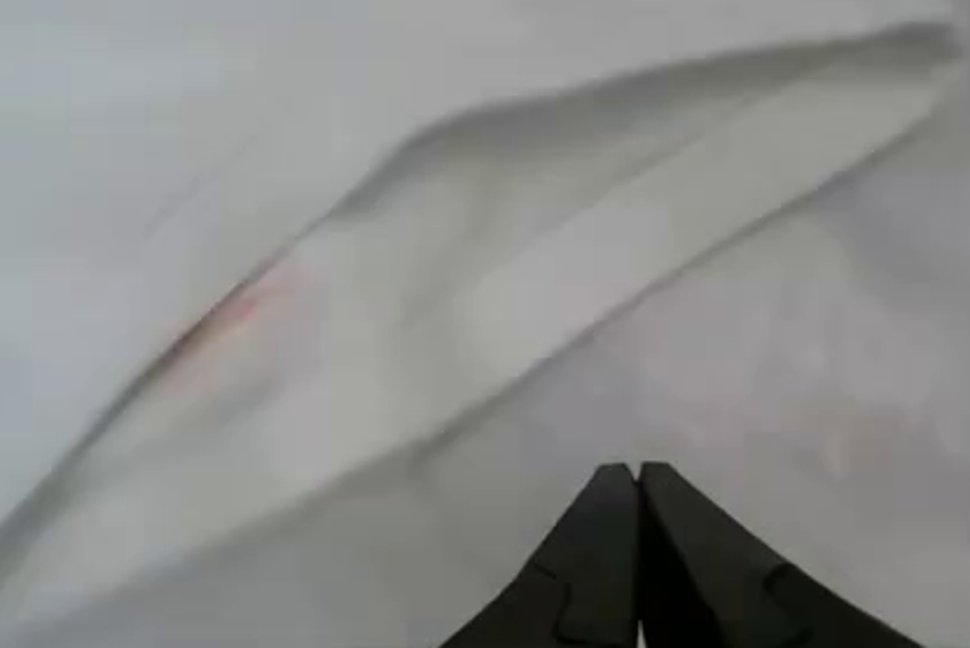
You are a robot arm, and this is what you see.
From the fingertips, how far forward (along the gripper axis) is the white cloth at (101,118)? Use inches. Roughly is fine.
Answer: 3 inches
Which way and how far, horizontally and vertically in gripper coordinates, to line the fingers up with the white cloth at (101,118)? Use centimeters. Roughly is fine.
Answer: 11 centimeters left / 5 centimeters up
